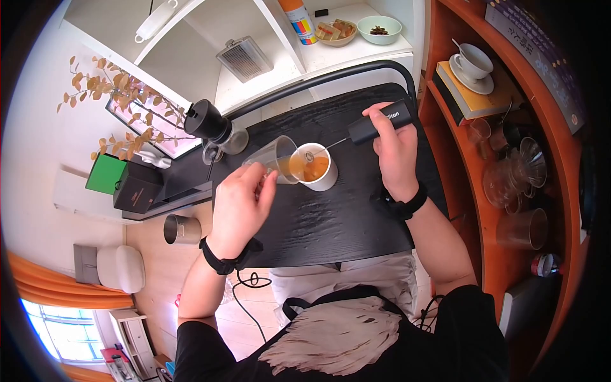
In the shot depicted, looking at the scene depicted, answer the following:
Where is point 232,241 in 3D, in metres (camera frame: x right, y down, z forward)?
(-0.093, 0.078, 0.259)

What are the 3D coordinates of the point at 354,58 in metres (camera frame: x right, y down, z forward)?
(0.162, -0.364, 0.452)

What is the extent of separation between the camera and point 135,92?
0.51 metres

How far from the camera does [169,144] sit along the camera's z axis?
4.416 feet

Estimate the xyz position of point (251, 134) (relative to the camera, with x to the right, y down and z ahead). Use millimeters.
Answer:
(-131, -149, 537)

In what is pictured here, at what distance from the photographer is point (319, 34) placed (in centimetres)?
44.1

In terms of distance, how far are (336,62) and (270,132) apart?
0.28 meters

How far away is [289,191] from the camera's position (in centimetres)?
45.5

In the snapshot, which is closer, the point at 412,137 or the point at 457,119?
the point at 412,137

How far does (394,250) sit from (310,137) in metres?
0.32

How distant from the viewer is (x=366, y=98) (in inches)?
16.81

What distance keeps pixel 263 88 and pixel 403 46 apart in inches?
17.74

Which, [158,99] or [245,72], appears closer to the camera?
[245,72]

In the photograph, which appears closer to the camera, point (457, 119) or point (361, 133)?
point (361, 133)

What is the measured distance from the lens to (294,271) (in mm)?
541

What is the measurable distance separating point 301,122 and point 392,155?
0.31m

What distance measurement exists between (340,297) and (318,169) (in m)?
0.31

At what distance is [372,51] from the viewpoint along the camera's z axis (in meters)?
0.44

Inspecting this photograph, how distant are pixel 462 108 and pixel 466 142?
9.5 centimetres

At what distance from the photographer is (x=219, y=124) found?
434 mm

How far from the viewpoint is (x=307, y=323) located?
31.9cm

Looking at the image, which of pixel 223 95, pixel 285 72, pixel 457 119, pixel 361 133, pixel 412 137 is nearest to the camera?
pixel 412 137

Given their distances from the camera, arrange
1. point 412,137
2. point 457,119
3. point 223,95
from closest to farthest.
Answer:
point 412,137
point 457,119
point 223,95
